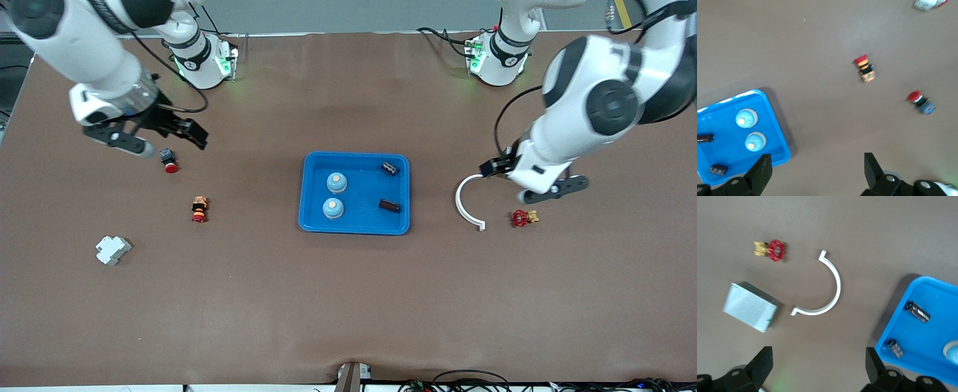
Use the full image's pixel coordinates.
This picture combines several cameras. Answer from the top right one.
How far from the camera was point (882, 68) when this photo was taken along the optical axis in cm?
49.5

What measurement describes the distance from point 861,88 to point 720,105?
1.465 feet

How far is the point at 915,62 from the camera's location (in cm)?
49.0

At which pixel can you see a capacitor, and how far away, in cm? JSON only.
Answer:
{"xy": [718, 168], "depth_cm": 53.1}

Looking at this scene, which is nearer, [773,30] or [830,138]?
[773,30]

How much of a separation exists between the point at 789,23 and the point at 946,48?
0.490 meters

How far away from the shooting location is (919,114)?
0.519m

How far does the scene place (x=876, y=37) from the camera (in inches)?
18.90

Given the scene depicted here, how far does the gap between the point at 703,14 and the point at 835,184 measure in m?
0.702

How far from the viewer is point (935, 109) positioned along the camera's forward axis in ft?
1.690

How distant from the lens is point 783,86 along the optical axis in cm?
51.0

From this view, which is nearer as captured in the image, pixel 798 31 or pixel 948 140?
pixel 798 31

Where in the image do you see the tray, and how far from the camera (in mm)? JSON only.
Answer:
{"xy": [776, 127], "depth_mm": 502}

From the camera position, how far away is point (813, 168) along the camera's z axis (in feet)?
1.835

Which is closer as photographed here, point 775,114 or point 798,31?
point 798,31

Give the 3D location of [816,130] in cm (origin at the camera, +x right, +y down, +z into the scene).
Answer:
(-4.0, 10.6, 53.4)

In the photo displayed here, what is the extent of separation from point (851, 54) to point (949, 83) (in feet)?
1.069

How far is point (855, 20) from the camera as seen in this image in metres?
0.473

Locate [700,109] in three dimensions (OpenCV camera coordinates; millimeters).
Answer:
(-399, 35, 487)
